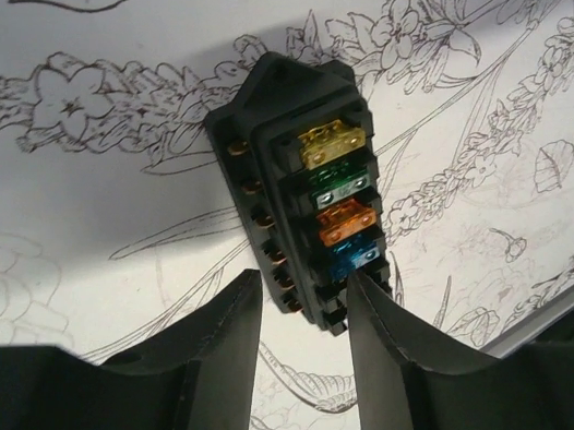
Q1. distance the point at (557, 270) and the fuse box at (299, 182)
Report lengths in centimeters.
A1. 29.6 cm

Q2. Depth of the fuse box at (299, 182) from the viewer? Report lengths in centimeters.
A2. 12.9 cm

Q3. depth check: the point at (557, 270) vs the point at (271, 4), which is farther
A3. The point at (557, 270)

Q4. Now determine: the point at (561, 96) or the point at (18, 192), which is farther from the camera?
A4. The point at (561, 96)

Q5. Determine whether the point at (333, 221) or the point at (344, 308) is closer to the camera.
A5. The point at (333, 221)

